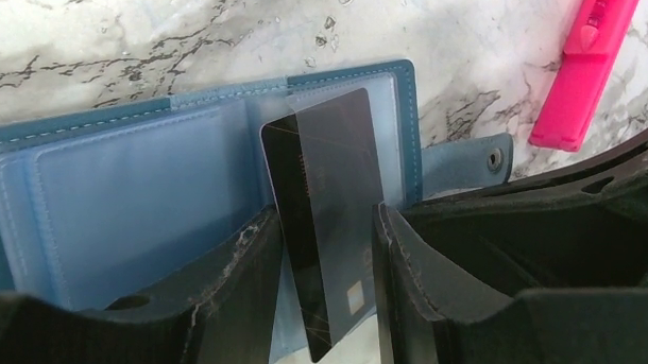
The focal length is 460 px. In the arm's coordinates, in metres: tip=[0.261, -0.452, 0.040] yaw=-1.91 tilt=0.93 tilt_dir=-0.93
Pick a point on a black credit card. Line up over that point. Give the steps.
Black credit card: pixel (320, 140)
Where the gripper would land: (306, 206)
Gap right in the image ≈ 0.007 m
Gap up in the image ≈ 0.023 m
Image right, in the arm's axes = (cos(yaw), sin(yaw)) = (cos(-1.91), sin(-1.91)) = (-0.333, -0.943)
Image up, in the arm's axes = (-sin(yaw), cos(yaw)) = (0.943, -0.333)
Move = gap right × image right + gap up × image up = 0.007 × (-0.333, -0.943) + 0.023 × (0.943, -0.333) = (0.019, -0.014) m
Target = tip + move = (0.261, -0.452) + (0.019, -0.014) = (0.280, -0.466) m
Distance to move = √(0.019² + (-0.014)²) = 0.024 m
Lined up before moving (within 0.02 m)? 0.024 ≥ 0.02, so no
